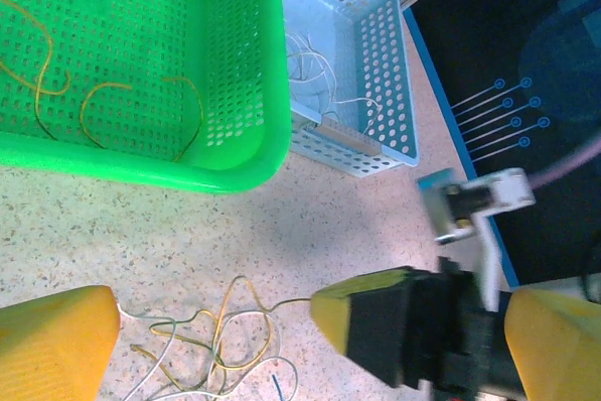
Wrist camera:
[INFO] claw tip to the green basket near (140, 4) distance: 36.3 centimeters.
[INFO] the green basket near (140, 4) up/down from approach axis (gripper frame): Up 4.2 centimeters.
